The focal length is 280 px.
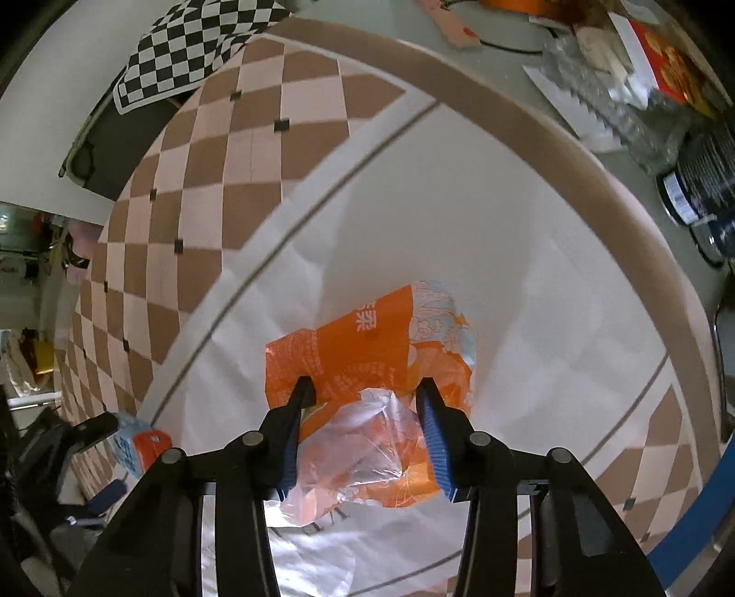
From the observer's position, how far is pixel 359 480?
0.096 metres

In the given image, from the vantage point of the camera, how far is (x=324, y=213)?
156 mm

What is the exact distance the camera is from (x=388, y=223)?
148 millimetres

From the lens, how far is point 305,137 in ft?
0.528

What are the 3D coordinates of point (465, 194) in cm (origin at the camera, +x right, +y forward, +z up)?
(5.5, 13.9, 6.4)

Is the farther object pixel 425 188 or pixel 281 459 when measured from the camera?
pixel 425 188

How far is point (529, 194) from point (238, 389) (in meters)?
0.213

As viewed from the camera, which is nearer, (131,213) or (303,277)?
(303,277)

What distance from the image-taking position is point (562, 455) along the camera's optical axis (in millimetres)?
61

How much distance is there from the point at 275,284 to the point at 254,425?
0.092 m

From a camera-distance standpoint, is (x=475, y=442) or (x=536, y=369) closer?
(x=475, y=442)

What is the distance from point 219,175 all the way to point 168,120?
70.7 centimetres

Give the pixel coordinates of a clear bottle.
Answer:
[616, 115]

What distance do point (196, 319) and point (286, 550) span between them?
192mm

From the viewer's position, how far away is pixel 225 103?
0.596ft

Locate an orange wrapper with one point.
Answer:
[367, 353]

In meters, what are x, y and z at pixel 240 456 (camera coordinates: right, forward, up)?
(-0.034, 0.066, -0.040)

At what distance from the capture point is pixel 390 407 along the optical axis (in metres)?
0.102

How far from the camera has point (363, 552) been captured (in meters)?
0.145
